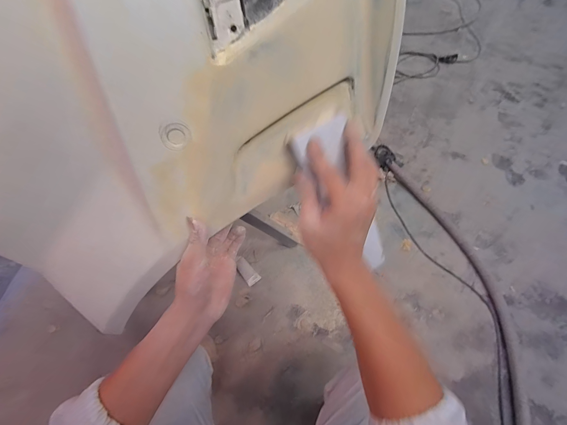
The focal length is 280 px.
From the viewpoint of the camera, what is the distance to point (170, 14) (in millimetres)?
218

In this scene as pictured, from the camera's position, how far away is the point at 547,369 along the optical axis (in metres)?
0.830

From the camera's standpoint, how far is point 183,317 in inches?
13.20

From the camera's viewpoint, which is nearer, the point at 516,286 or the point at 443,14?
the point at 516,286

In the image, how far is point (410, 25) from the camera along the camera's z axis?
6.707 ft

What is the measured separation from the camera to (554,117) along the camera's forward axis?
1.429 m

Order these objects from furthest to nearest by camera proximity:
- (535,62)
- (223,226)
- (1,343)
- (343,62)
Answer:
(535,62) → (1,343) → (223,226) → (343,62)

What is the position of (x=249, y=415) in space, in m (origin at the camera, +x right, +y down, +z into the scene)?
(-0.097, 0.574, 0.789)

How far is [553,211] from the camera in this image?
112.4 centimetres

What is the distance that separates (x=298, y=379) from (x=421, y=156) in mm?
1085

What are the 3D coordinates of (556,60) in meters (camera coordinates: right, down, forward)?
(1.680, -0.934, 1.722)

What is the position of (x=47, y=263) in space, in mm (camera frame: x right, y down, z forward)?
(-294, 63, 346)

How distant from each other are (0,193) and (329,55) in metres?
0.364

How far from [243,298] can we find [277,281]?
0.131 meters

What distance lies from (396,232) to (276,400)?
2.374 feet

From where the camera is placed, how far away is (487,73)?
65.43 inches

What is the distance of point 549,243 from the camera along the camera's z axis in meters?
1.026

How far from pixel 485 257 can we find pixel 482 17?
2111 mm

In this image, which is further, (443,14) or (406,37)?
(443,14)

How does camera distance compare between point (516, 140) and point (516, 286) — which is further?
point (516, 140)

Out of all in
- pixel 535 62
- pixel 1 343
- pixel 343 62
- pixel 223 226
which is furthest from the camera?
pixel 535 62

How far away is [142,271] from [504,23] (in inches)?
112.21

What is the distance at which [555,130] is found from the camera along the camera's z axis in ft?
4.537
